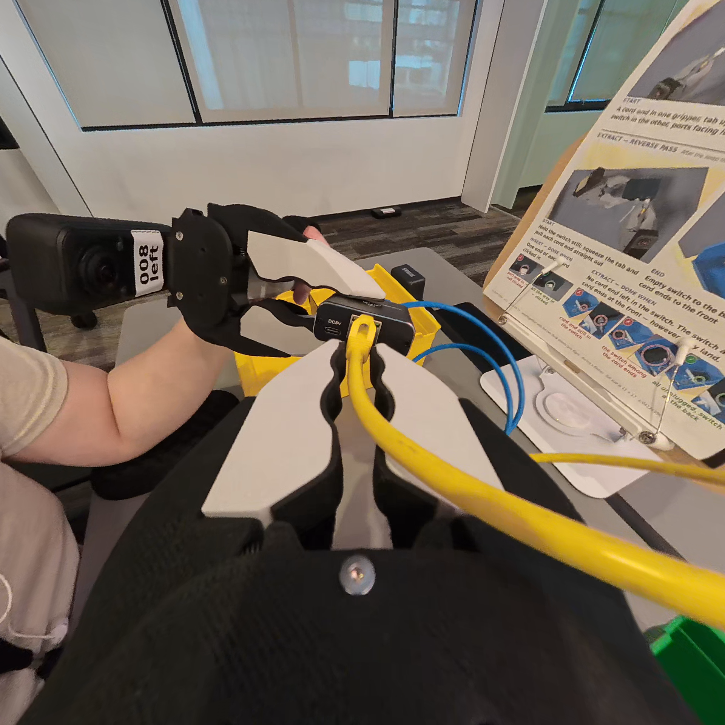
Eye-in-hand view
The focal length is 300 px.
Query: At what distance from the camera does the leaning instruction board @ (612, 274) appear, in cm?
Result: 31.5 cm.
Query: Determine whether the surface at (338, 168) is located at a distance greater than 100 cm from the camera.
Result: Yes.
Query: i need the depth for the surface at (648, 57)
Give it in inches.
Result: 11.6 in.
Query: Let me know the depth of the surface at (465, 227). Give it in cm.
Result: 288.6 cm.
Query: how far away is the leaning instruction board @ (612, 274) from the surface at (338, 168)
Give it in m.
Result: 2.911 m.
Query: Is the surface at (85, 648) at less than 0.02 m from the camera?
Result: No.
